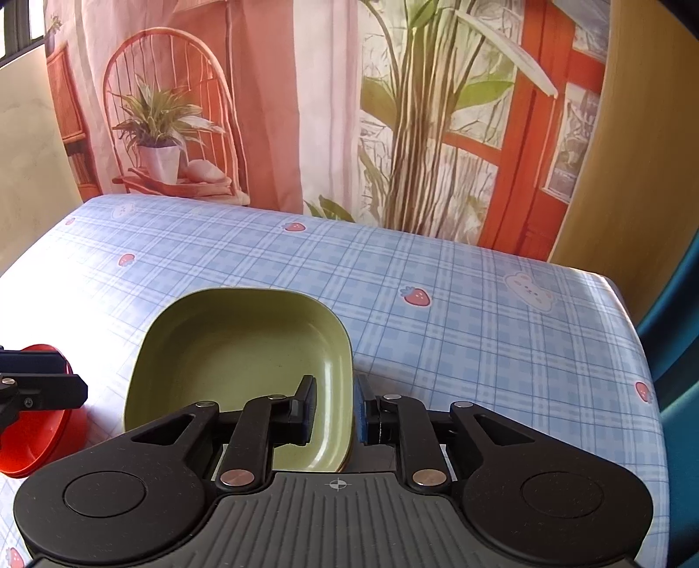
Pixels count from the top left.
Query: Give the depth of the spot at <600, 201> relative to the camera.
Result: about 30.7 cm
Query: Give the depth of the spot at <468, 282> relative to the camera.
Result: about 32.7 cm
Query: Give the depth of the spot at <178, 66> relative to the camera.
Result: about 39.3 cm
